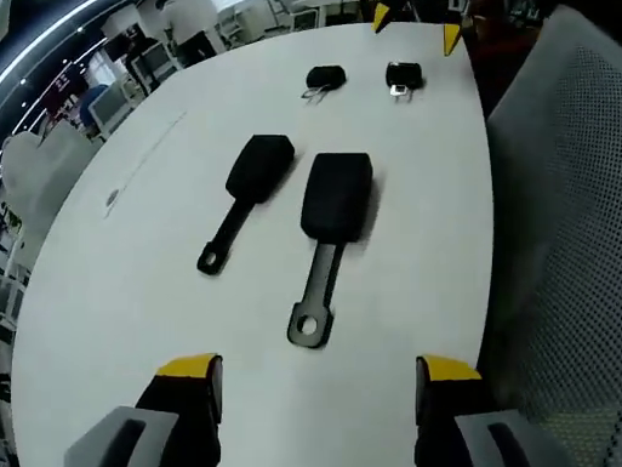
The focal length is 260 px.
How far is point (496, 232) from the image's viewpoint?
0.188 meters

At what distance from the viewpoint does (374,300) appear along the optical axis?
17.0 cm

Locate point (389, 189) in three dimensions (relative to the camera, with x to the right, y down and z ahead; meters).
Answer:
(0.068, -0.038, 0.212)

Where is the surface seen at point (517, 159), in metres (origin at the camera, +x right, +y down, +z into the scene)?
(0.207, -0.074, 0.189)

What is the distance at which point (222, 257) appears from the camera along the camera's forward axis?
223 millimetres

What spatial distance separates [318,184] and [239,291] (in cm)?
10.9

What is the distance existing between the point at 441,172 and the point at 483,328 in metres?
0.138

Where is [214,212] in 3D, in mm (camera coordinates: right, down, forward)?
(-104, -22, 262)

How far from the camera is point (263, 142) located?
250 mm

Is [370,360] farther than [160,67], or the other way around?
[160,67]

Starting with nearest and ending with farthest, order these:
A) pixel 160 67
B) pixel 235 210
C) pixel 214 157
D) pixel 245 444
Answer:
pixel 245 444 → pixel 235 210 → pixel 214 157 → pixel 160 67

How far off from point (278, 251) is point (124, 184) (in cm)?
38.5

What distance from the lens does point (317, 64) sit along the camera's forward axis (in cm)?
39.3

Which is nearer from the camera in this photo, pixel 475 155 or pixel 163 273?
pixel 475 155

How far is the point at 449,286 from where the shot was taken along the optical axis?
158 mm

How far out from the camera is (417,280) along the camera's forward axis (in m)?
0.168

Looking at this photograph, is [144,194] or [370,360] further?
[144,194]

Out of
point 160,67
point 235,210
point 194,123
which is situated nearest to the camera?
point 235,210

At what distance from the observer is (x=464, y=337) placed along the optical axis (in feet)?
0.449

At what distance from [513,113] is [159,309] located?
16.82 inches

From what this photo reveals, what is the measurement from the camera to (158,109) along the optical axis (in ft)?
1.863

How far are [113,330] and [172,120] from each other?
0.437 meters

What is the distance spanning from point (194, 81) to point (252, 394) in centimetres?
76.3
